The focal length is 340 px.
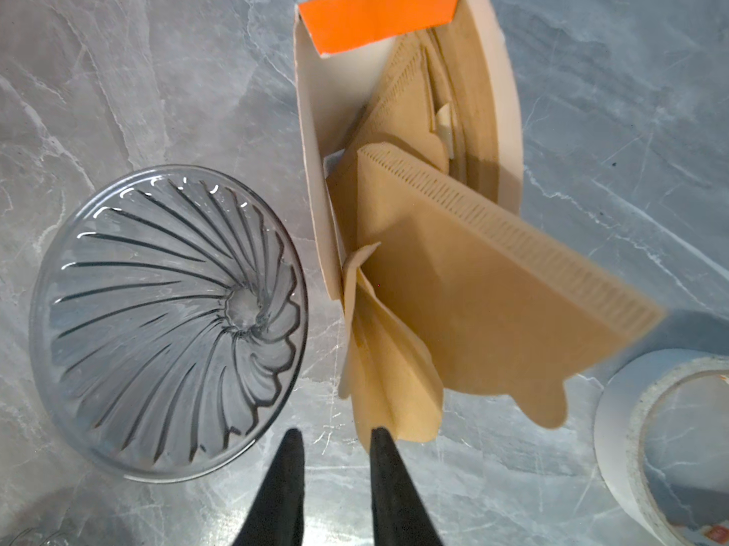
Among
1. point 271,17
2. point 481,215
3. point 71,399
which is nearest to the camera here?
point 481,215

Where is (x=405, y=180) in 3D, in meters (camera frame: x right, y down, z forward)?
(0.014, -0.030, 0.114)

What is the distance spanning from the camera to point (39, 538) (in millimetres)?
200

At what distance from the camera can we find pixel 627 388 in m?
0.19

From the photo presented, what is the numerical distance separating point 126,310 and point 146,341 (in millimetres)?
17

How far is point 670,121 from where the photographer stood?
0.679 ft

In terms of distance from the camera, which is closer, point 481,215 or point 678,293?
point 481,215

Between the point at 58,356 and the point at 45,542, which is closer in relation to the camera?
the point at 58,356

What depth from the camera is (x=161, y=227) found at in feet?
0.48

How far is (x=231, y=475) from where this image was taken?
0.659ft

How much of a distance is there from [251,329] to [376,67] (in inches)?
5.87

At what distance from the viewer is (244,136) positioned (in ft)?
0.70

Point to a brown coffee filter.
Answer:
[392, 369]

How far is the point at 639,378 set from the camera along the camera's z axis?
18.5cm

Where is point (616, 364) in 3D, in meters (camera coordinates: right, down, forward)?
(0.139, 0.047, 0.200)

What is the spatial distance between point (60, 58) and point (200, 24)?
0.11m

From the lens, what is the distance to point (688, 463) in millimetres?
195

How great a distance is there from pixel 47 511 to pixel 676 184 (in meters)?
0.42

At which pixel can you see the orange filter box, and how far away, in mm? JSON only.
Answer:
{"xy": [382, 10], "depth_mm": 99}
